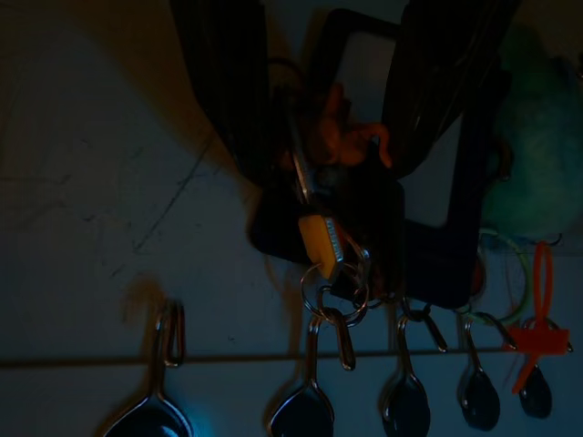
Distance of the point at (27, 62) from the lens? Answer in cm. 9.9 cm
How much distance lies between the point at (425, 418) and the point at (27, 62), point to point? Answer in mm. 169 mm
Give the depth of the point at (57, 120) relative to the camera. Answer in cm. 10.0 cm
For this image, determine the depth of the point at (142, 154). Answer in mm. 108 mm
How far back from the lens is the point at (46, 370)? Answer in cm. 8.8 cm
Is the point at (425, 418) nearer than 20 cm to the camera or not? yes
